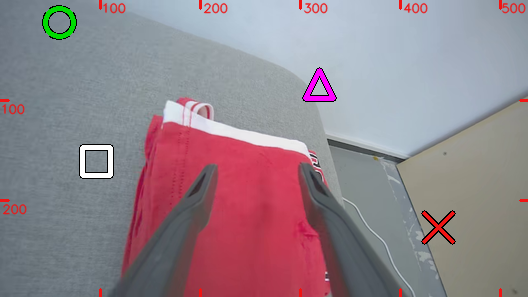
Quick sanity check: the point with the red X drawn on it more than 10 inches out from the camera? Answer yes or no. Yes.
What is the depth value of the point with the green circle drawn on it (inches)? 8 inches.
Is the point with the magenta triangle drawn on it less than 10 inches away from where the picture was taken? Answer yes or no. No.
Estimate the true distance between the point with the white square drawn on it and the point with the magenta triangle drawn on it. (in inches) 23 inches.
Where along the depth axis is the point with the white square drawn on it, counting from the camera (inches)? 7 inches.
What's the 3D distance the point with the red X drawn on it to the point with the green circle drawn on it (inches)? 49 inches.
